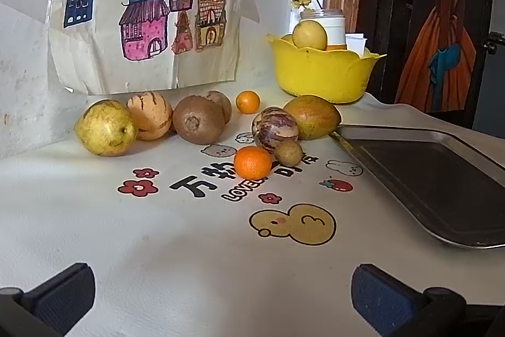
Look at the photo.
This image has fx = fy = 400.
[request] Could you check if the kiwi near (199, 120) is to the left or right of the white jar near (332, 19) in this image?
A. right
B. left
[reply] B.
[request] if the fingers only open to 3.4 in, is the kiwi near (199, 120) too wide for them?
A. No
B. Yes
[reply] A.
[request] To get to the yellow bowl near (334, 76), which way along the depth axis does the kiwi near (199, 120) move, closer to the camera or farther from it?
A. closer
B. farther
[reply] B.
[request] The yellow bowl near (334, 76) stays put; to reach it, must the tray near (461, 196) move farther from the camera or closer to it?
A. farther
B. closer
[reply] A.
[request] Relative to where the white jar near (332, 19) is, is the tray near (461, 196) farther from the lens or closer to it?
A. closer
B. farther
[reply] A.
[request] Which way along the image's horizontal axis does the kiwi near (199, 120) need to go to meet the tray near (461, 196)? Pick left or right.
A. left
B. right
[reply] B.
